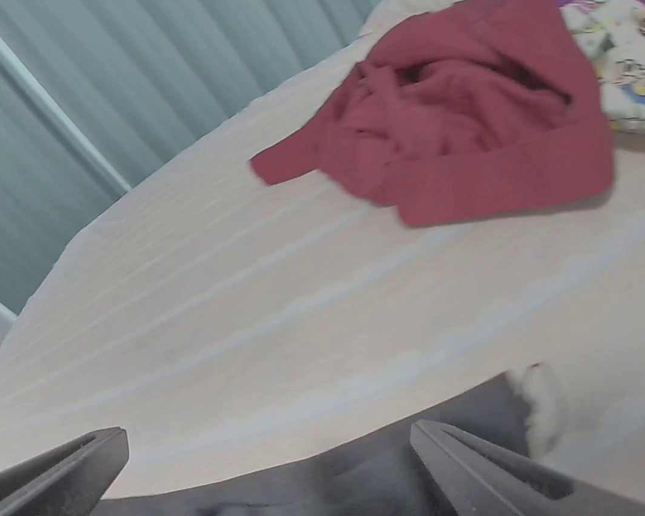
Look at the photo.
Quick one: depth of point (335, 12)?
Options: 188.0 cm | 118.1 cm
118.1 cm
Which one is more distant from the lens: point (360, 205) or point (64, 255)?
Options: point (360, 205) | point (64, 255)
point (64, 255)
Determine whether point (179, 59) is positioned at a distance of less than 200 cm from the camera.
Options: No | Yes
Yes
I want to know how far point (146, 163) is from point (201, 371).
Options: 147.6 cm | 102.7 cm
147.6 cm
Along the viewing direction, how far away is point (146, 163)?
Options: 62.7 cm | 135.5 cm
135.5 cm
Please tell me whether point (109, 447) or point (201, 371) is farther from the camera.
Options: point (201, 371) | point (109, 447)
point (201, 371)
